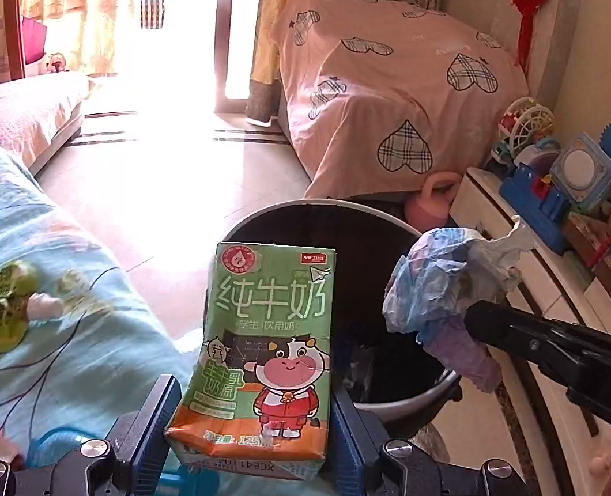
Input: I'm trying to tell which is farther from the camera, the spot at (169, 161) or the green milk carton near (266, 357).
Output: spot at (169, 161)
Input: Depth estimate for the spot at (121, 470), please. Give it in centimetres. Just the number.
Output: 6.2
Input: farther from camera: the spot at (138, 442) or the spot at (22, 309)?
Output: spot at (22, 309)
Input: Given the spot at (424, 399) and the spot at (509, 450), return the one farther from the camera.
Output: spot at (509, 450)
